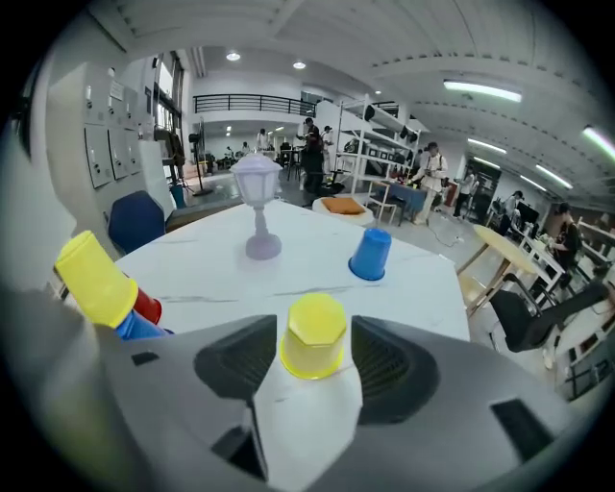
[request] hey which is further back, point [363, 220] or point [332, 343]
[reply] point [363, 220]
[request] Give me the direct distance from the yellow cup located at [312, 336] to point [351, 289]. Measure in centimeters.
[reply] 14 centimetres
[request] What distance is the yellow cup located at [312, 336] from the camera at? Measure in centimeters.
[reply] 11 centimetres
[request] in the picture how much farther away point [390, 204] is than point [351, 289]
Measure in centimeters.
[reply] 178 centimetres
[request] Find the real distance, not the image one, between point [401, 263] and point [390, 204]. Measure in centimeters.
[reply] 209 centimetres
